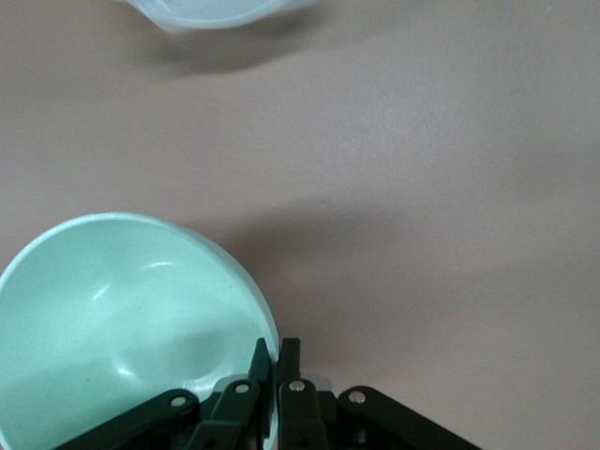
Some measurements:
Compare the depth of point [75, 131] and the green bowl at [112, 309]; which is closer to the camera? the green bowl at [112, 309]
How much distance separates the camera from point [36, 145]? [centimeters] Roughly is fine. 24 cm
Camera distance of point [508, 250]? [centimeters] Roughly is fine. 23 cm
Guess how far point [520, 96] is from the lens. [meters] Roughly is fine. 0.22 m
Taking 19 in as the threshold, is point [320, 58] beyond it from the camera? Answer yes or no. no
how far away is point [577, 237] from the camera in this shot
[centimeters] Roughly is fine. 23 cm
